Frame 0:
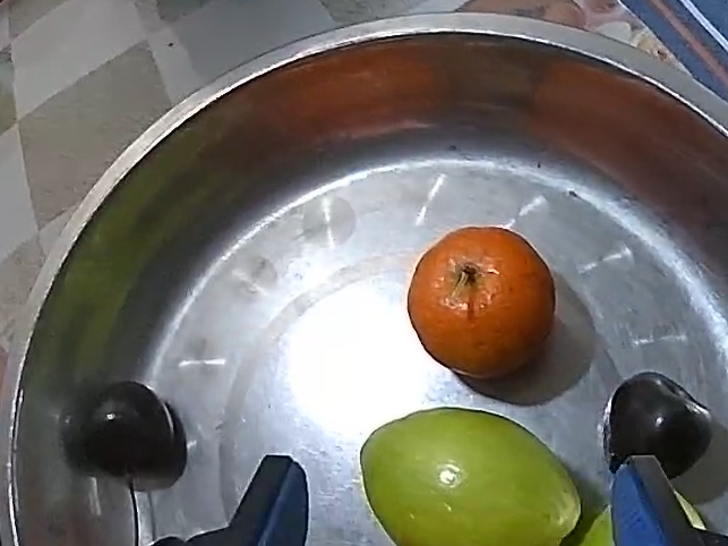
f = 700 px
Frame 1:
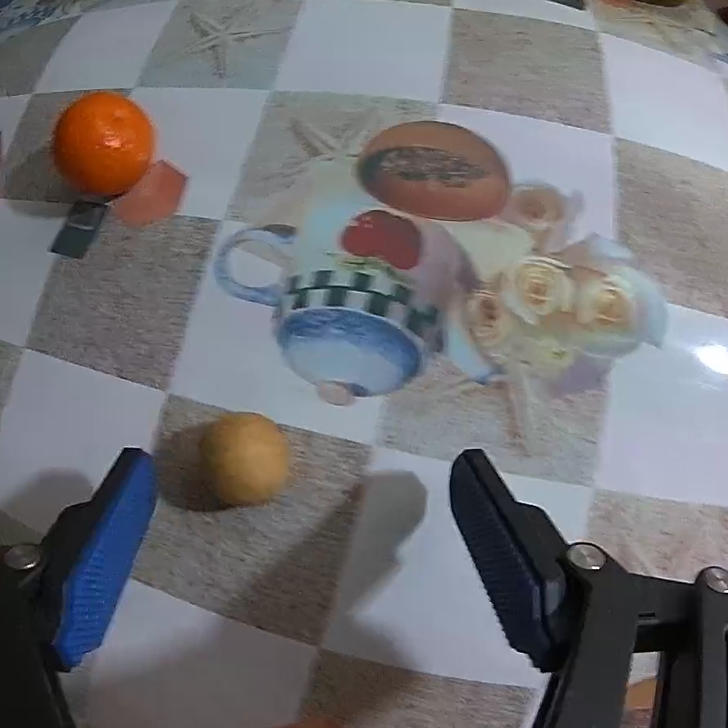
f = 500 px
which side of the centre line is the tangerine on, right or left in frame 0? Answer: Right.
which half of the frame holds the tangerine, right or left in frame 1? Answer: Left.
